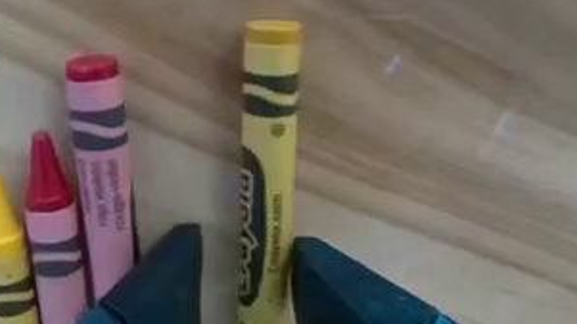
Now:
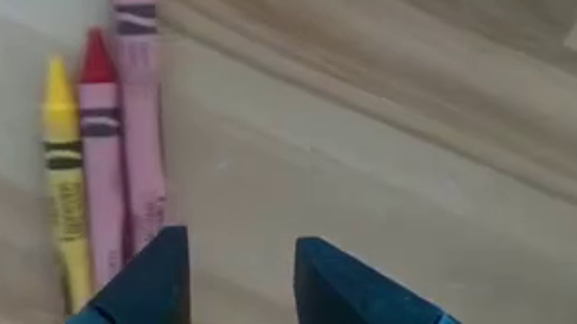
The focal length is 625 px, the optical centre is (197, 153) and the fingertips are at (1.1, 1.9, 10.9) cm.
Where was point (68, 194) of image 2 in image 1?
out of view
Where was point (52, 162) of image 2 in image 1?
out of view
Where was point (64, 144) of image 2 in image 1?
[8, 286]
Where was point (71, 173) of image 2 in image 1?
[21, 319]
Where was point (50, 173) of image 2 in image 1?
out of view
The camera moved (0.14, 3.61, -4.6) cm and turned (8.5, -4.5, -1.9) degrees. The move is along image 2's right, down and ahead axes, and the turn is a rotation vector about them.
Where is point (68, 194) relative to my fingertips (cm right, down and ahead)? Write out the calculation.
Same point in image 1: out of view, so can't triangulate
Depth by eye ~ 14.4 cm
Right of the camera = (x - centre x) * depth / focal length = (68 - 197) * 14.4 / 625 = -3.0 cm
Down from the camera = (y - centre y) * depth / focal length = (194 - 153) * 14.4 / 625 = 0.9 cm
From the fingertips = (right, down, depth) - fingertips = (-3.0, 0.9, 14.4) - (1.1, 1.9, 10.9) = (-4.1, -1.0, 3.5) cm
Would closing now pinch that exact spot? no
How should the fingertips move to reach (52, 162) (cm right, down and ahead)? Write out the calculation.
Same point in image 1: out of view, so can't triangulate
Depth by eye ~ 14.2 cm
Right of the camera = (x - centre x) * depth / focal length = (52 - 197) * 14.2 / 625 = -3.3 cm
Down from the camera = (y - centre y) * depth / focal length = (162 - 153) * 14.2 / 625 = 0.2 cm
From the fingertips = (right, down, depth) - fingertips = (-3.3, 0.2, 14.2) - (1.1, 1.9, 10.9) = (-4.4, -1.7, 3.3) cm
Would closing now pinch that exact spot? no
